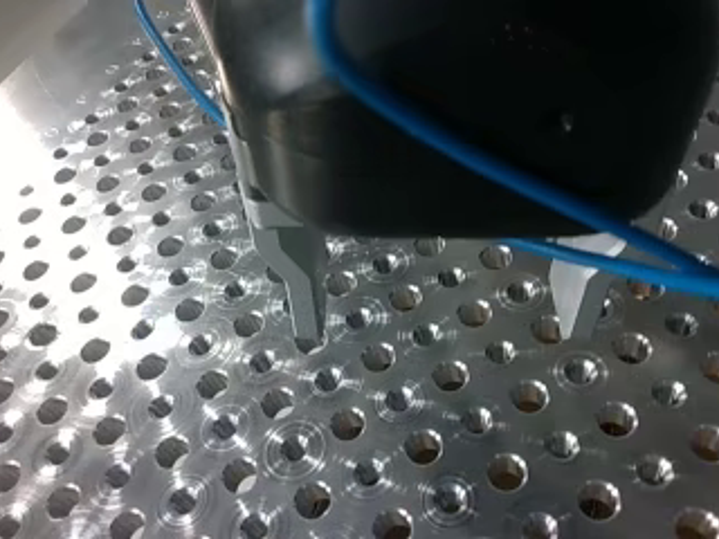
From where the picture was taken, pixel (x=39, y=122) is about 28.1 cm away.
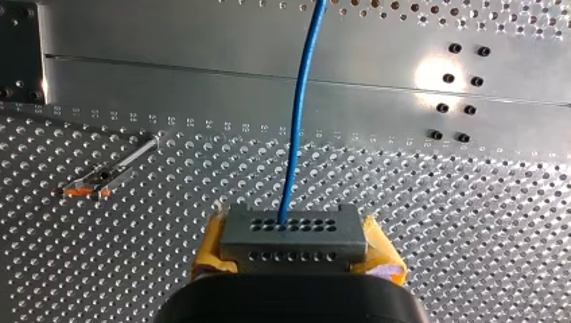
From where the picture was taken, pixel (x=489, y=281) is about 49.8 cm away.
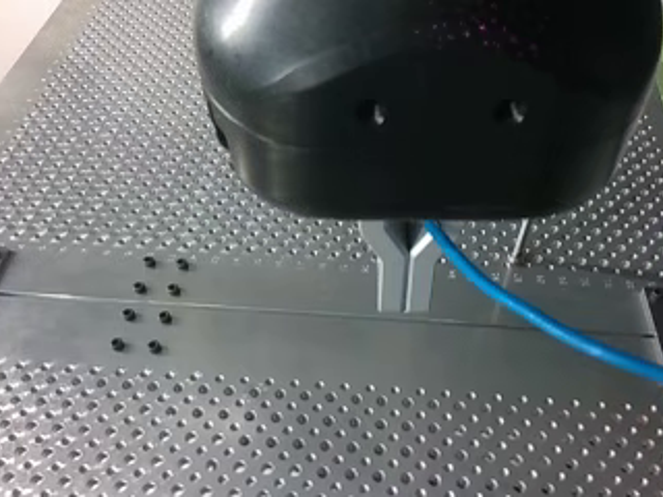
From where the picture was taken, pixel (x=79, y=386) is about 49.8 cm away.
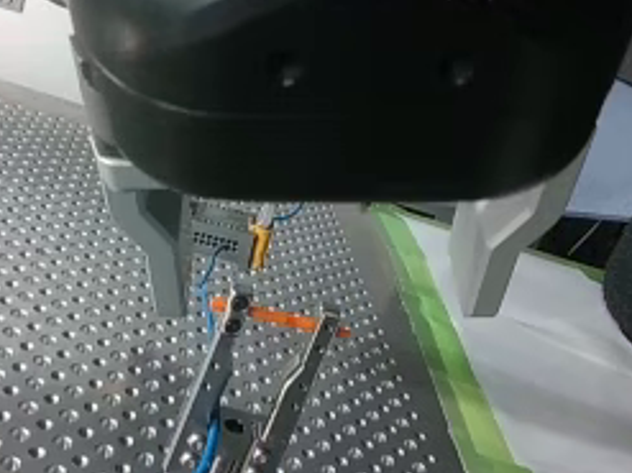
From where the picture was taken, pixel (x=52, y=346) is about 42.3 cm away.
